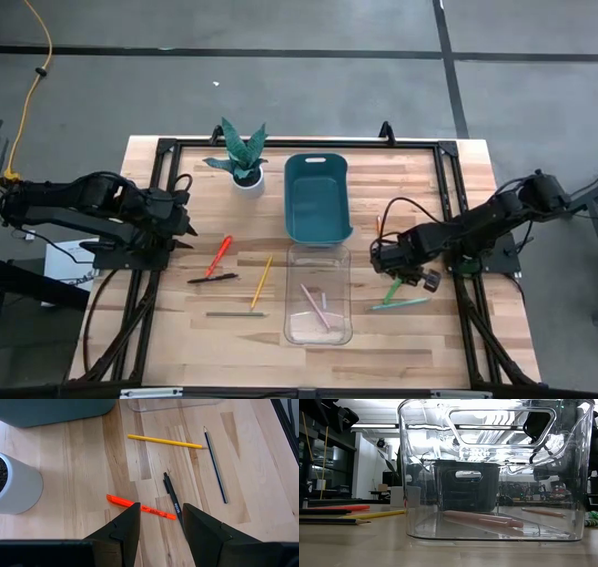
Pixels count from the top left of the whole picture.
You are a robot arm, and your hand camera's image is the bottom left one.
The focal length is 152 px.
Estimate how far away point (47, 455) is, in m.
0.314
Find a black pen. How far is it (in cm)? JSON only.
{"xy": [172, 497], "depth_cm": 29.4}
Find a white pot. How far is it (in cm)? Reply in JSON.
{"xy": [16, 485], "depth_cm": 23.7}
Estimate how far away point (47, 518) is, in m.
0.284
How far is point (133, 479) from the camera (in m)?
0.307
